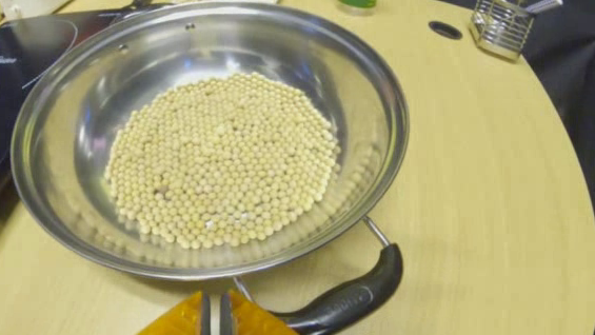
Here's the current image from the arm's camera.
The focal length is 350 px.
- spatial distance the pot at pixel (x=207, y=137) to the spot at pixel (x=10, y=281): 207 millimeters
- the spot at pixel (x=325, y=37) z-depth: 265 millimeters
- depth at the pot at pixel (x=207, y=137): 255 millimeters
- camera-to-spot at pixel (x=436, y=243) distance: 235 millimeters
